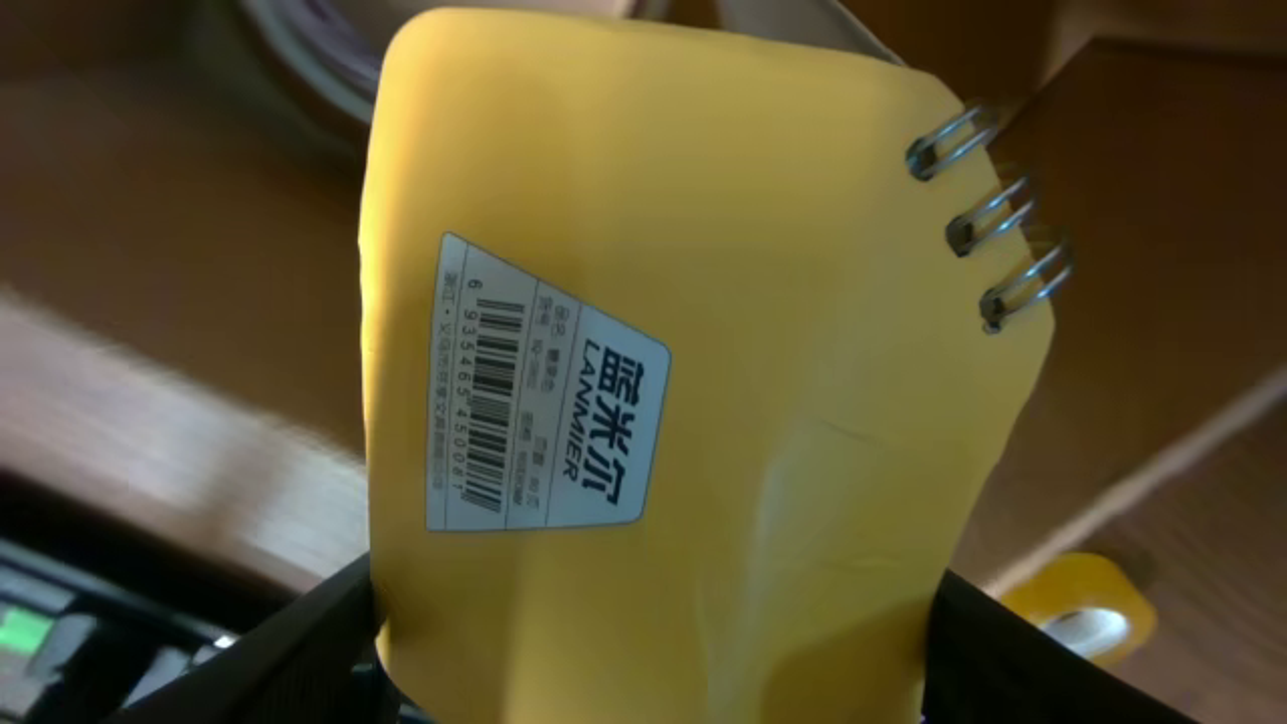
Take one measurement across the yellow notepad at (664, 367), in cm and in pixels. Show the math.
Real size ~ 7.4 cm
Opposite edges: (364, 367), (1038, 367)
Size in the image = 1038 - 364 = 674 px
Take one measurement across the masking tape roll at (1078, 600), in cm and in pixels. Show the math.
Real size ~ 5.1 cm
Opposite edges: (1040, 571), (1144, 640)
Size in the image = sqrt((1144 - 1040)**2 + (640 - 571)**2) = 125 px
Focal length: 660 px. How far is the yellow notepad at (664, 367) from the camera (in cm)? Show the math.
Depth = focal length * real size / size in the image = 660 * 7.4 / 674 = 7.2 cm
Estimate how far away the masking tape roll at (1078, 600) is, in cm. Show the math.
Depth = focal length * real size / size in the image = 660 * 5.1 / 125 = 26.9 cm
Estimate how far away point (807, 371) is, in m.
0.068
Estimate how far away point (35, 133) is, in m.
0.169
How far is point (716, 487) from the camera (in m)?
0.072
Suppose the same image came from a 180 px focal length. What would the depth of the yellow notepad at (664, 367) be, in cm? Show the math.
Depth = focal length * real size / size in the image = 180 * 7.4 / 674 = 2.0 cm
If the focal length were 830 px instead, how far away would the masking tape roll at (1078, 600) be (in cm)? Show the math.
Depth = focal length * real size / size in the image = 830 * 5.1 / 125 = 33.9 cm
